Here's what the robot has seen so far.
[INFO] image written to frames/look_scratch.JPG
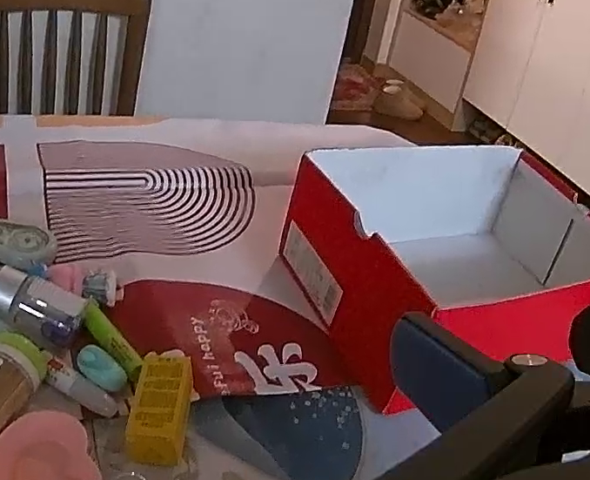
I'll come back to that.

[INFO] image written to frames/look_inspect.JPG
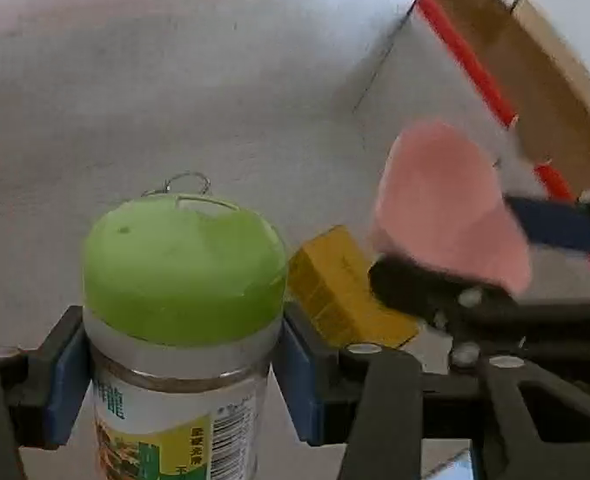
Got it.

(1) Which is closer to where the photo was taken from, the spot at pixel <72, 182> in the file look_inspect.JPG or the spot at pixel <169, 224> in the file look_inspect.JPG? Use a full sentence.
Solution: Comparing the spot at pixel <72, 182> in the file look_inspect.JPG with the spot at pixel <169, 224> in the file look_inspect.JPG, the nearer to the camera is the spot at pixel <169, 224> in the file look_inspect.JPG.
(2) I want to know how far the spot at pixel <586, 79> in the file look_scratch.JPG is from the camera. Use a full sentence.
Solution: From where the picture was taken, the spot at pixel <586, 79> in the file look_scratch.JPG is about 2210 millimetres away.
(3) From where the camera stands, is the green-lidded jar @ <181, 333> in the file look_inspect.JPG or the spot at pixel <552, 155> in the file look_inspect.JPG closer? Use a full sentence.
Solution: Comparing the green-lidded jar @ <181, 333> in the file look_inspect.JPG with the spot at pixel <552, 155> in the file look_inspect.JPG, the nearer to the camera is the green-lidded jar @ <181, 333> in the file look_inspect.JPG.
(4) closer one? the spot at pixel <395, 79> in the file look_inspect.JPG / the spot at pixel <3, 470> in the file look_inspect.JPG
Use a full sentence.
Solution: Between the spot at pixel <395, 79> in the file look_inspect.JPG and the spot at pixel <3, 470> in the file look_inspect.JPG, the one more in the foreground is the spot at pixel <3, 470> in the file look_inspect.JPG.
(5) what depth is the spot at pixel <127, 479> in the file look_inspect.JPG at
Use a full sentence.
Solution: Seen from the camera, the spot at pixel <127, 479> in the file look_inspect.JPG lies at a depth of 134 millimetres.
